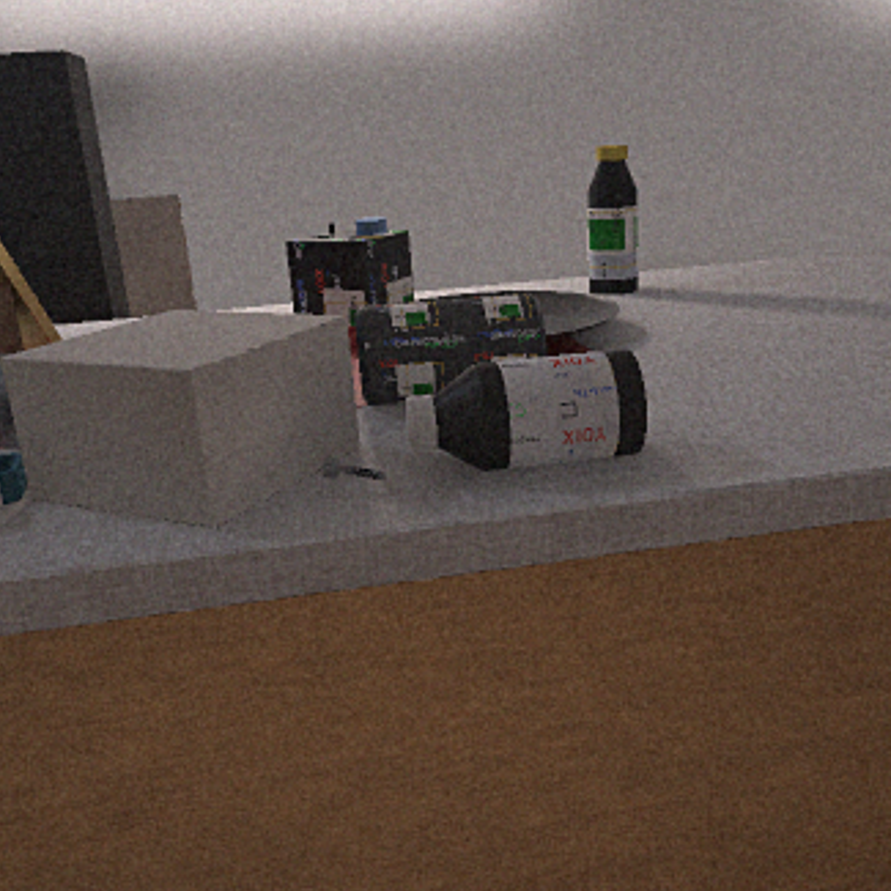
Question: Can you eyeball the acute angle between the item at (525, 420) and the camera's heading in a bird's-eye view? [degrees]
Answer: about 83°

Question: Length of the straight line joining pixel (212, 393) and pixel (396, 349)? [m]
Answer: about 0.189 m

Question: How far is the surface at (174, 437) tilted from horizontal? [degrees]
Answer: about 90°

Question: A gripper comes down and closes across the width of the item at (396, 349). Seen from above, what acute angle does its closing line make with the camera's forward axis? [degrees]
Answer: about 4°

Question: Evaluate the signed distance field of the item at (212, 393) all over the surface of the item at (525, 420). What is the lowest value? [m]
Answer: about 0.047 m

